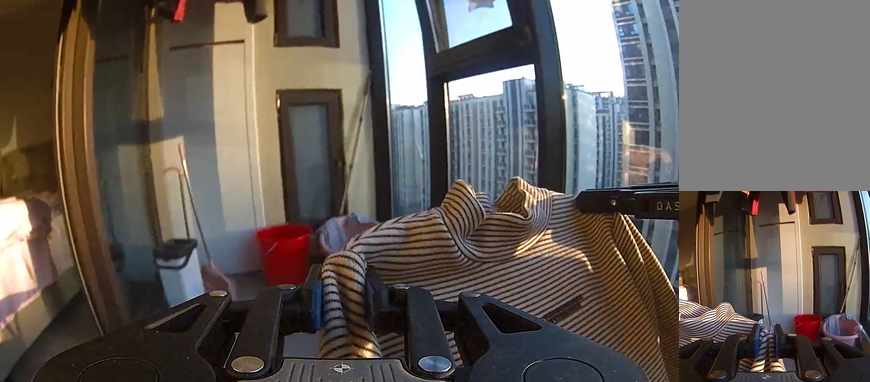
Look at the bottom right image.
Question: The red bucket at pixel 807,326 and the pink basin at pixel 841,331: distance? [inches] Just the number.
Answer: 16

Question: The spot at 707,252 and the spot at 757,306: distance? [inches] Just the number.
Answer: 42

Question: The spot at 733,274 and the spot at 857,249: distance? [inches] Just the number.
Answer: 64

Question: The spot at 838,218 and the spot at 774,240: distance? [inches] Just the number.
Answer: 35

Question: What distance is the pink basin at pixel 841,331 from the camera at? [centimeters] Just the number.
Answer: 167

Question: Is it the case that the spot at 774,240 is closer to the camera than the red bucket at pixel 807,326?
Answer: no

